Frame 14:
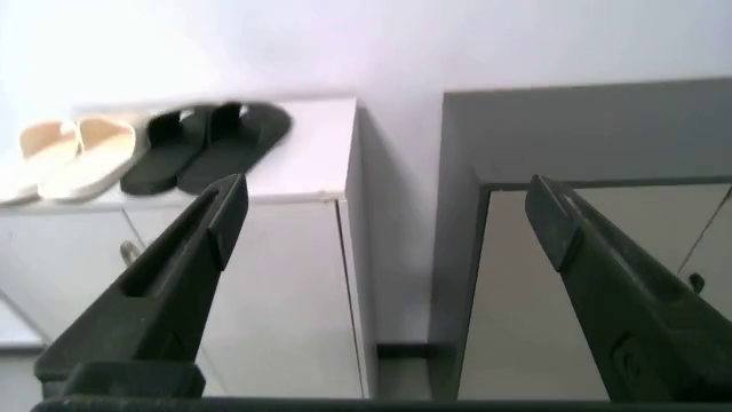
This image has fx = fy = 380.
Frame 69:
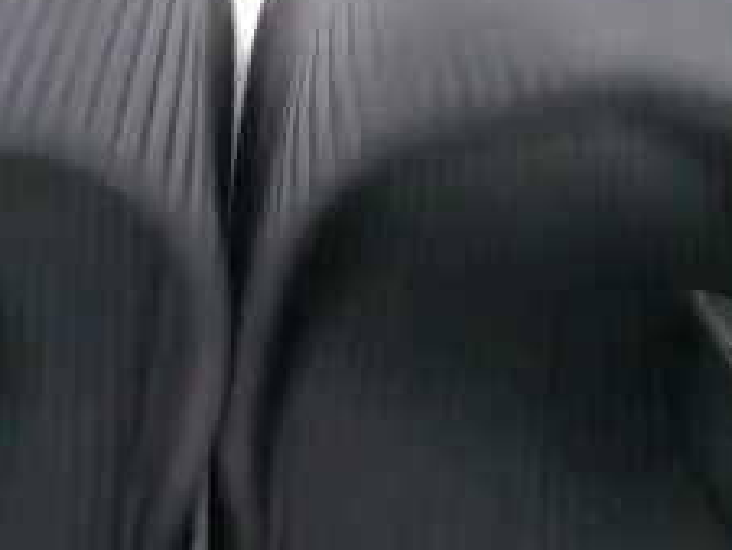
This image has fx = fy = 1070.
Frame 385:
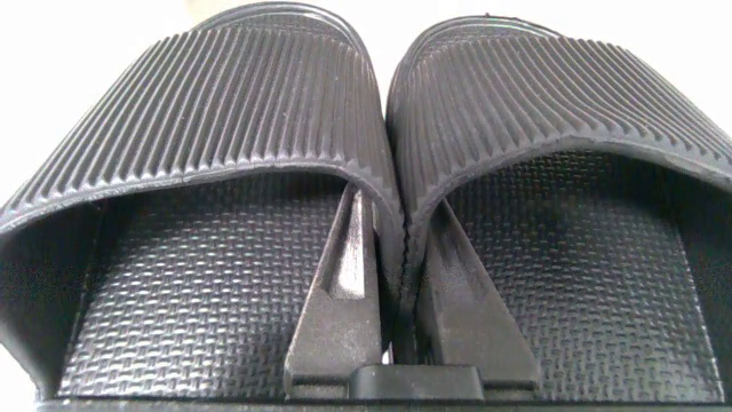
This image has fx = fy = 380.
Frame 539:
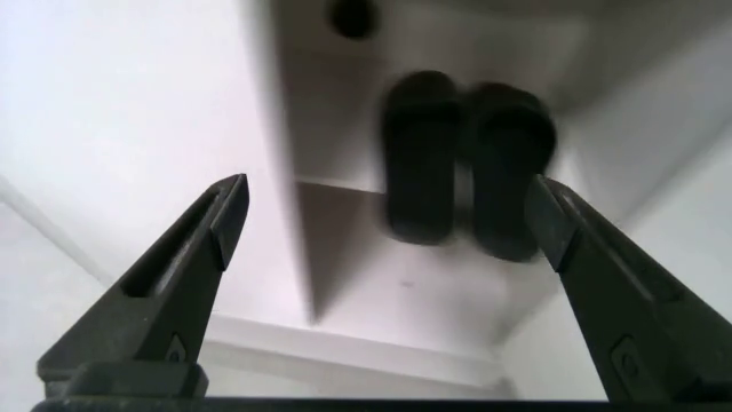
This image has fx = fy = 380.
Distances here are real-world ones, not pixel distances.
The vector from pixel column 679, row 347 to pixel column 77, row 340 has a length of 0.105 metres.
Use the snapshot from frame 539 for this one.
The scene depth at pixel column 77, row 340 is 0.064 metres.
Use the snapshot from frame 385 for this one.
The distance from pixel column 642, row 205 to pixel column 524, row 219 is 0.043 metres.
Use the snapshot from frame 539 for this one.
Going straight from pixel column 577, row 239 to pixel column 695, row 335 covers 0.034 metres.
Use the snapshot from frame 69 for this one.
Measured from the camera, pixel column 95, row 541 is 0.136 metres away.
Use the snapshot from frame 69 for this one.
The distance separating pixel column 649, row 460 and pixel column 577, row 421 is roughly 0.011 metres.
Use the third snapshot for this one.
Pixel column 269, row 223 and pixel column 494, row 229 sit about 0.071 metres from each other.
